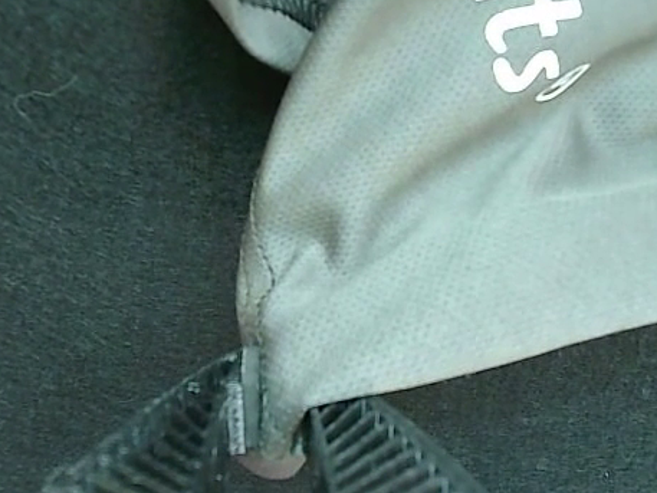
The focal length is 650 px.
<question>Guess how far the surface at [639, 92] is from the lens. Use inches. Format: JSON</question>
<answer>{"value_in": 6.2}</answer>
<question>Camera-to-surface at [475, 177] range? Use inches. Format: JSON</question>
<answer>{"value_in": 5.8}</answer>
<question>Does the surface at [95, 362] appear closer to the camera than the surface at [7, 86] in this picture? Format: JSON</question>
<answer>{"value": false}</answer>
<question>How far back from the lens is the surface at [639, 227]? Use inches. Format: JSON</question>
<answer>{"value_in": 6.4}</answer>
<question>What's the depth of the surface at [557, 174] in this frame? Use inches. Format: JSON</question>
<answer>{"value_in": 6.2}</answer>
